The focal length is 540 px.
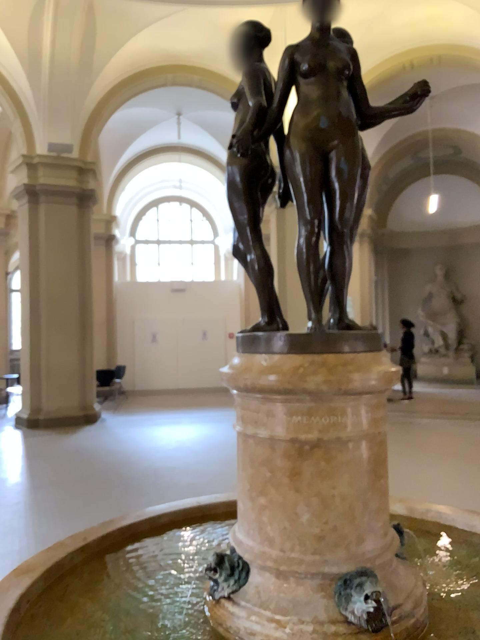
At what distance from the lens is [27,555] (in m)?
3.88

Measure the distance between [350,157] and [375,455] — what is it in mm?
817

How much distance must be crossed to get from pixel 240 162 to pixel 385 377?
717 millimetres

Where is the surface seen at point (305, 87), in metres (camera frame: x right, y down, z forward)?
(0.17, -0.63, 1.47)

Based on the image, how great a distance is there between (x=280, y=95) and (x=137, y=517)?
1711 millimetres

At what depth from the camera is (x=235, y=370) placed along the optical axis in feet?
4.86

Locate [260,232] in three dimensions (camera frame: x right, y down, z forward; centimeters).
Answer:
(6, -26, 163)

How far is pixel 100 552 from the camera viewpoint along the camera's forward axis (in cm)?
204

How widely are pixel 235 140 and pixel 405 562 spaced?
4.33 feet

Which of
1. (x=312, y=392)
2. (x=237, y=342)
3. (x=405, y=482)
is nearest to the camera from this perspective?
(x=312, y=392)

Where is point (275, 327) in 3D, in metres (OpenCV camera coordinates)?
(0.10, 0.03, 1.65)

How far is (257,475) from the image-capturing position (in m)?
1.47

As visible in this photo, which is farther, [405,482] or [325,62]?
[405,482]

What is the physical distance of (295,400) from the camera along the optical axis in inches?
55.7

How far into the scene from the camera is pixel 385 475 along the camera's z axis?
5.00 feet

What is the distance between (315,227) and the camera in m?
1.47

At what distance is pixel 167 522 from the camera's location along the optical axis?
2.30 metres

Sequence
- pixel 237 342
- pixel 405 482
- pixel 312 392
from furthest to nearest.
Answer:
pixel 405 482, pixel 237 342, pixel 312 392

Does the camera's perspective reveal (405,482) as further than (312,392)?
Yes

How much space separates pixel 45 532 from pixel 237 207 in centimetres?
361

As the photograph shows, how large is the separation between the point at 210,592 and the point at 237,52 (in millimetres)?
1592

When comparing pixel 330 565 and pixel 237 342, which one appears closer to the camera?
pixel 330 565

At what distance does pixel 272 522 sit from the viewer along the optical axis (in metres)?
1.44
